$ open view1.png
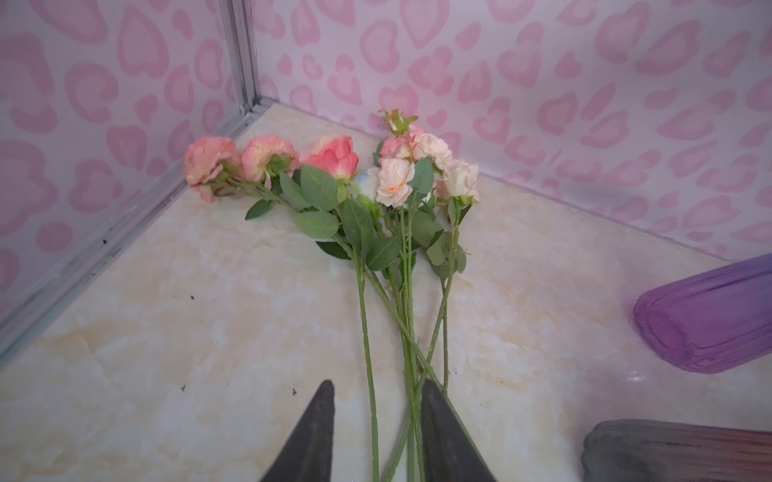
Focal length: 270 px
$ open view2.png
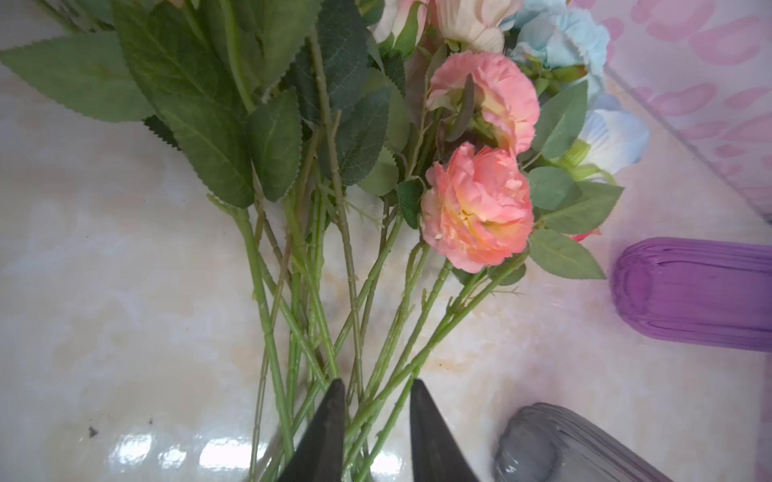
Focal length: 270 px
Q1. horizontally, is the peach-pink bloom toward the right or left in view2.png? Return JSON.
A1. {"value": "right"}

